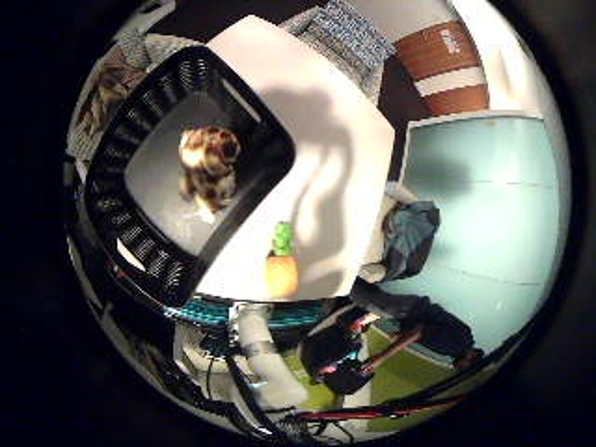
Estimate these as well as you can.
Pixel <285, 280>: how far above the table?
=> It's 81 millimetres up.
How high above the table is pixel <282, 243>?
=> It's 32 millimetres up.
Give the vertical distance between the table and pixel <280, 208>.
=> Its height is 0 millimetres.
